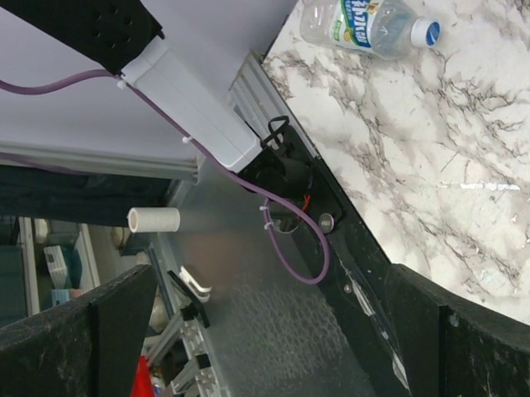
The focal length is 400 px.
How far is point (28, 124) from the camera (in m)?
0.672
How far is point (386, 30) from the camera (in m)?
0.457
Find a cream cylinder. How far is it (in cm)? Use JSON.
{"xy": [151, 220], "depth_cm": 91.9}
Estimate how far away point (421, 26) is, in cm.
43.3
